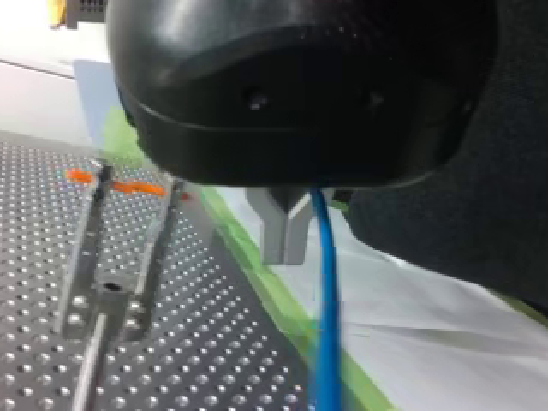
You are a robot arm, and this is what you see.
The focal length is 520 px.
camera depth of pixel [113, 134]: 81.2 cm.
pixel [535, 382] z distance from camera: 52.4 cm.
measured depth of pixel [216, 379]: 34.8 cm.
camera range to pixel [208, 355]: 37.1 cm.
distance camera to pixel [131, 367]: 33.0 cm.
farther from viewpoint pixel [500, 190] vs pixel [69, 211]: Pixel [500, 190].
